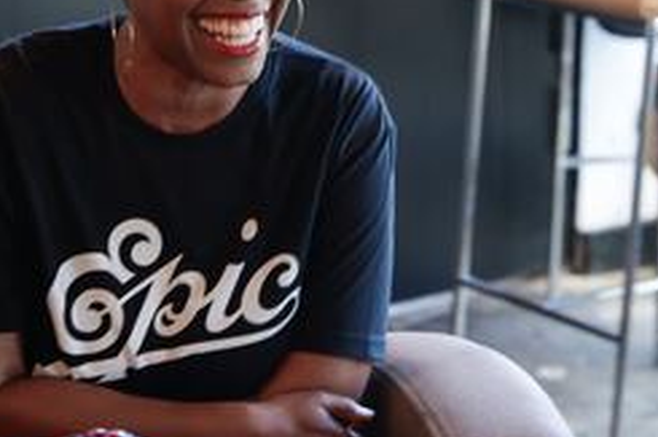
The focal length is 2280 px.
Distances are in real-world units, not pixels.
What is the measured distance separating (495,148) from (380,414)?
2.37 metres

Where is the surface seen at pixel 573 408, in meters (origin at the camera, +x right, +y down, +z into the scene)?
(0.41, 0.32, 3.86)

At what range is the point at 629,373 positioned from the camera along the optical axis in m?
4.05

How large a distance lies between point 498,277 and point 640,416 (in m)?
0.70

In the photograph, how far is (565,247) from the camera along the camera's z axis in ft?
15.0

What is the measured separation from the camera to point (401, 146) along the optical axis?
13.8 ft

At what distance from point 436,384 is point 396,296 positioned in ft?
7.53

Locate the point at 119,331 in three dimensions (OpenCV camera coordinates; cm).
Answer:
(-18, 10, 200)

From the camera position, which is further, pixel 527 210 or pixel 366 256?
pixel 527 210

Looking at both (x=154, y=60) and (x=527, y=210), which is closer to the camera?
(x=154, y=60)

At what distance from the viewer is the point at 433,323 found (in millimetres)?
4258

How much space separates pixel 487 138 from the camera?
4348 mm

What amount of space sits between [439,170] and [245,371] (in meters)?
2.24

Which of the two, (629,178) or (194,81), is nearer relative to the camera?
(194,81)

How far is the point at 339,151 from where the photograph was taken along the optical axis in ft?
6.72

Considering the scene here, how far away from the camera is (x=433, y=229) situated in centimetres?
428

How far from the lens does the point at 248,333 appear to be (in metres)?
2.04

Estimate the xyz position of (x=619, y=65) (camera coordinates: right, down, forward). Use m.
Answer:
(0.57, -0.30, 4.52)

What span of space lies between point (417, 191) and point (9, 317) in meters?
2.32

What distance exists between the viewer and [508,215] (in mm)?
4453

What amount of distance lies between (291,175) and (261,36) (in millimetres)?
143
